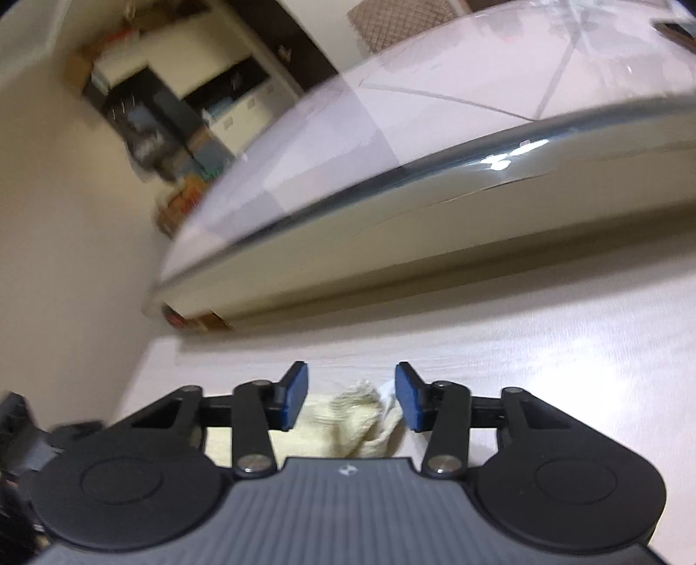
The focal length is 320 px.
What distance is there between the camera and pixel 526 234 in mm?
159

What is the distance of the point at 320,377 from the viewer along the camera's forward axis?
213mm

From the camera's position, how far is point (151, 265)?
1.965 meters

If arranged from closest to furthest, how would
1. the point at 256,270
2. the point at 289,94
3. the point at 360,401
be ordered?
the point at 360,401 < the point at 256,270 < the point at 289,94

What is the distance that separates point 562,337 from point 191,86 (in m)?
2.813

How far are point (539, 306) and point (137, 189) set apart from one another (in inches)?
99.56

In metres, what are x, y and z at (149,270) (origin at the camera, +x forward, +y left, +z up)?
(1.957, 1.415, 0.176)

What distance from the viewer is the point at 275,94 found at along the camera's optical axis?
267.3 centimetres

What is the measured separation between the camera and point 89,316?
5.124 ft

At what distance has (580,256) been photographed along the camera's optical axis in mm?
148

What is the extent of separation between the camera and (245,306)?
1.036ft

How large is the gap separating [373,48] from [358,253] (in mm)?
1363

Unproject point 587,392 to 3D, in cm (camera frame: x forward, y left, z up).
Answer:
(11.0, -10.5, -4.3)

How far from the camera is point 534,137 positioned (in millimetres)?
112

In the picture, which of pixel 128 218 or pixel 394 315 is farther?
pixel 128 218

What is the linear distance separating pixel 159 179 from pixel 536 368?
2.643 metres

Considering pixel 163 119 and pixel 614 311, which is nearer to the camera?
pixel 614 311

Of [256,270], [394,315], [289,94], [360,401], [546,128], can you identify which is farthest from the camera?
[289,94]

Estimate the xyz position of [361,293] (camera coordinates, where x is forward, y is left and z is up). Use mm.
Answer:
(243, -8, 1)

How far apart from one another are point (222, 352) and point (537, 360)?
0.937 feet

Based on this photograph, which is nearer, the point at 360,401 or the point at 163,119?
the point at 360,401

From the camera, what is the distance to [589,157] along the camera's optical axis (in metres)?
0.106

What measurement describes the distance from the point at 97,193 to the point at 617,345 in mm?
2518
